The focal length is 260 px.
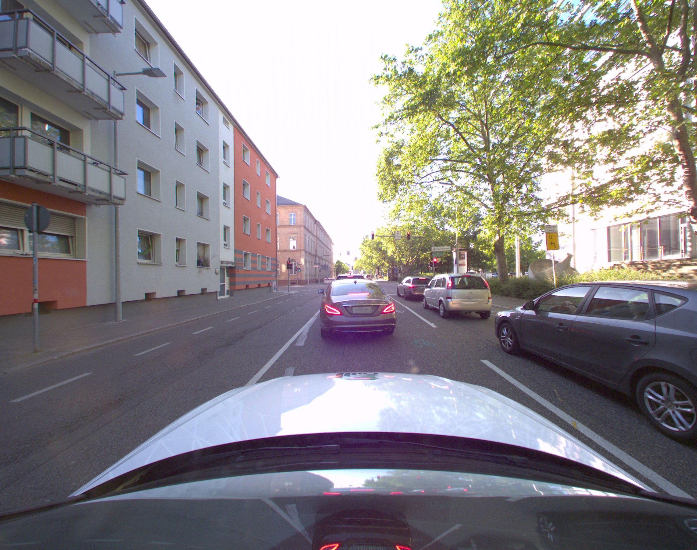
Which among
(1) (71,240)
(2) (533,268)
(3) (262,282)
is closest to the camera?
(1) (71,240)

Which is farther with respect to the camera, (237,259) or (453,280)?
(237,259)

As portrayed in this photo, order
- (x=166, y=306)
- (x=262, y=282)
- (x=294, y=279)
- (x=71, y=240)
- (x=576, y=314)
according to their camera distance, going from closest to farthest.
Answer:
(x=576, y=314)
(x=71, y=240)
(x=166, y=306)
(x=262, y=282)
(x=294, y=279)

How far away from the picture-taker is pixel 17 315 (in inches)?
263

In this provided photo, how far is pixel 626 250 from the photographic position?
69.8 feet

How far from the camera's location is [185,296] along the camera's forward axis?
13194 mm

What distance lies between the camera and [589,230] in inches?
961

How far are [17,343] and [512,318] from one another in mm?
11156

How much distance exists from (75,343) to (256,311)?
627 cm

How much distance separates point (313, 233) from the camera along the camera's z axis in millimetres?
53080

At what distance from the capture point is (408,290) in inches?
619

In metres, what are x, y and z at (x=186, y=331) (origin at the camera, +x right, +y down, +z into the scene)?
(-5.01, 1.72, 7.85)

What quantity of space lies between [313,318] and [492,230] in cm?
1394

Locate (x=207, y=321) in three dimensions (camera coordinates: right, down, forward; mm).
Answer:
(-5439, 1760, 9736)

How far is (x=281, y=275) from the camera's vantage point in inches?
1759

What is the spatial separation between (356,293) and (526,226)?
2070 cm

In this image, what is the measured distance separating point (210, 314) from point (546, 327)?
1163 centimetres

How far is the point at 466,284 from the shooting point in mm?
9528

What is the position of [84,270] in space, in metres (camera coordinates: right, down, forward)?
(-8.41, -0.08, 8.14)

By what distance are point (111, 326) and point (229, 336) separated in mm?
4501

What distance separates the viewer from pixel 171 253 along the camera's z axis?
1202 centimetres

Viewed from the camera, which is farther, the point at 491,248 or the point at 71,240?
the point at 491,248
